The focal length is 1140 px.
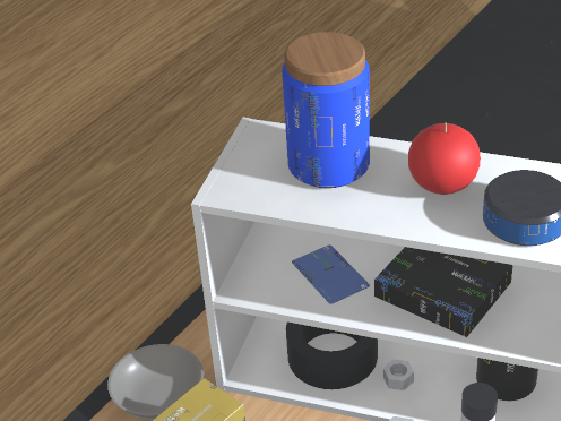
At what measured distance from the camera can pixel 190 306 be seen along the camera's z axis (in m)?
1.489

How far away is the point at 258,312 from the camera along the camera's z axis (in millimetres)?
1265

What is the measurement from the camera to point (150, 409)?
1.351 m

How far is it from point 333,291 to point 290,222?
0.147 m

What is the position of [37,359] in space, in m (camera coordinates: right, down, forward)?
(-0.503, 0.309, 2.385)

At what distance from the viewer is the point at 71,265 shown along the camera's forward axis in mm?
2607

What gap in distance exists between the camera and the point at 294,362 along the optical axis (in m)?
1.356

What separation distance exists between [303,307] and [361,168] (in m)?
0.176

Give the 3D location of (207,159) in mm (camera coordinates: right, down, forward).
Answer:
(-183, -129, 2890)

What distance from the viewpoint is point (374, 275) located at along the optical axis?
129.5 centimetres

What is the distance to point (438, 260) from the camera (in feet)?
4.157

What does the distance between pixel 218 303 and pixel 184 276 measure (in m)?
1.288

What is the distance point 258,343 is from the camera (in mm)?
1416

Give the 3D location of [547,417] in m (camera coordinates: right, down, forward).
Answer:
(0.308, 0.238, 1.298)

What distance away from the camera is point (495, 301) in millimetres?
1251
